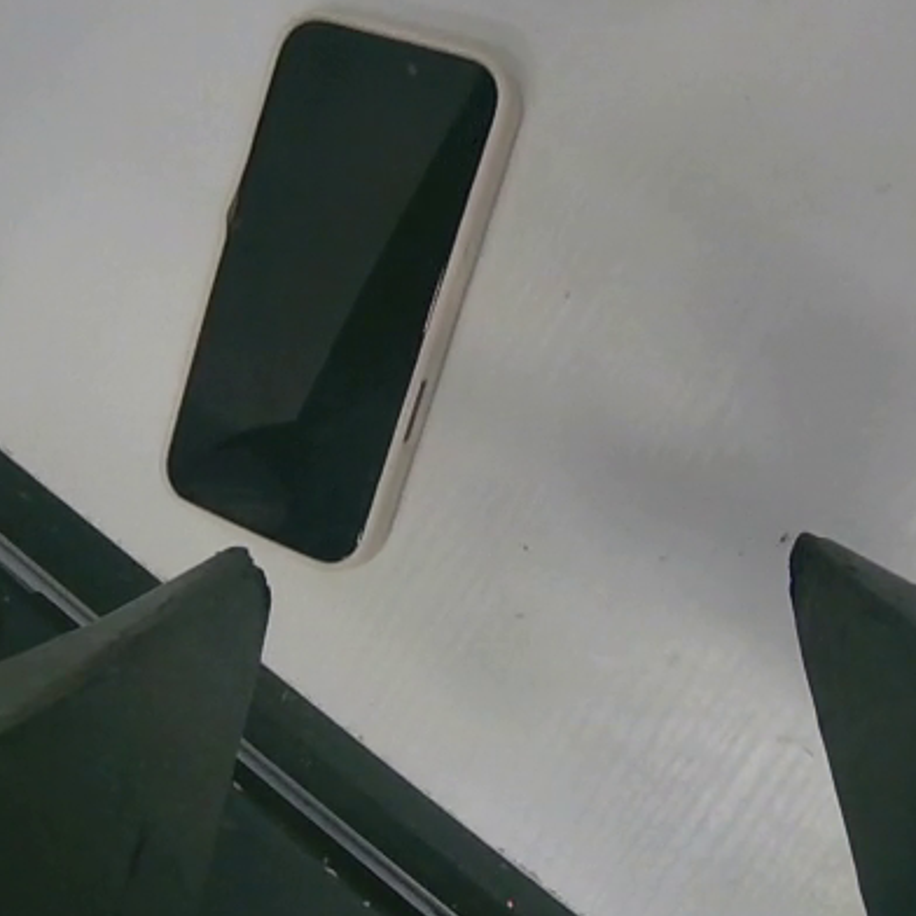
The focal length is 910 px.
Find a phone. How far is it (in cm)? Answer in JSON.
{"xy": [384, 129], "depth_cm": 25.1}
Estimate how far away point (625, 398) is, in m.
0.25
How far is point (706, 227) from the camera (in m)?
0.24
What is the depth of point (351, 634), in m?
0.27
